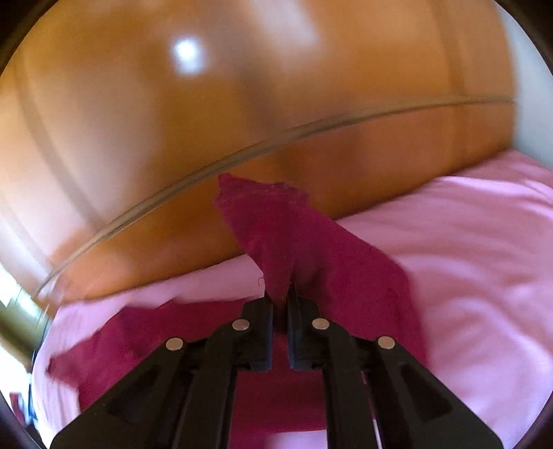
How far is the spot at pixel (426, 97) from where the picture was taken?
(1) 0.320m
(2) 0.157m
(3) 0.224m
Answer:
3
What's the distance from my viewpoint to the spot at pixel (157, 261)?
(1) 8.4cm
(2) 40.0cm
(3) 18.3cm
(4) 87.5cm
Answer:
2
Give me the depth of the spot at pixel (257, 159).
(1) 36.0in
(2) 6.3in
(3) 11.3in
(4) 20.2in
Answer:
3
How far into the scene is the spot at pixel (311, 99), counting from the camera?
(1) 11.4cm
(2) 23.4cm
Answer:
2
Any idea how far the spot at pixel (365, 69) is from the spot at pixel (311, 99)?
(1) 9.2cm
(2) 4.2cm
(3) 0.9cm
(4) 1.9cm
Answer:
1
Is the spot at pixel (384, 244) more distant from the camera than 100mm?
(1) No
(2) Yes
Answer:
2
